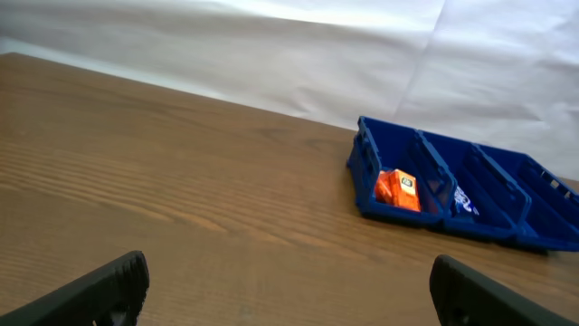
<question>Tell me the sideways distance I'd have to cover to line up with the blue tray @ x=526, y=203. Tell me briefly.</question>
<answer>From here, 11.2 inches to the right.</answer>
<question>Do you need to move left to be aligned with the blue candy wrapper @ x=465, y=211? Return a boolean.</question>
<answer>false</answer>
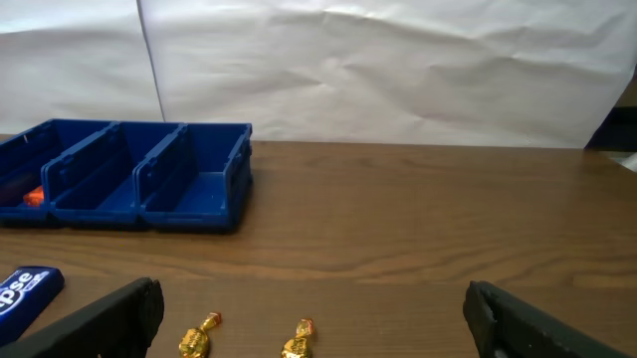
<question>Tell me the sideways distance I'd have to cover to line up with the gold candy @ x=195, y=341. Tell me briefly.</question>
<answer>From here, 3.8 inches to the left.</answer>
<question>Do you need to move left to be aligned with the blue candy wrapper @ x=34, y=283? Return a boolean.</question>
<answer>true</answer>
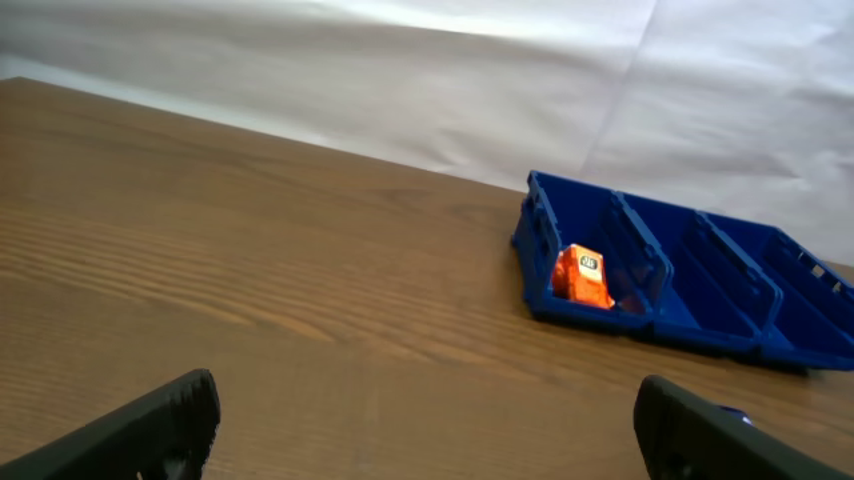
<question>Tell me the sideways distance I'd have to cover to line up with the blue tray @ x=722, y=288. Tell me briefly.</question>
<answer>From here, 10.8 inches to the right.</answer>
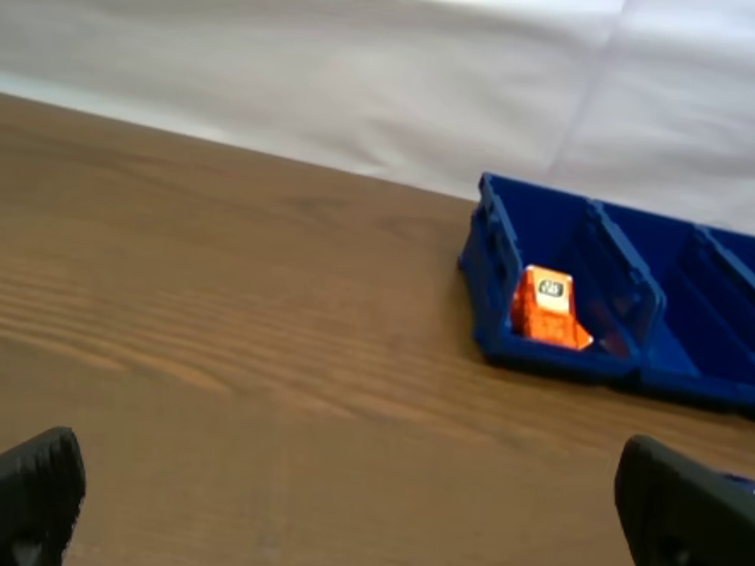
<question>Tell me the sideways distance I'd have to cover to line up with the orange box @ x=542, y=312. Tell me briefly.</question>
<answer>From here, 4.9 inches to the right.</answer>
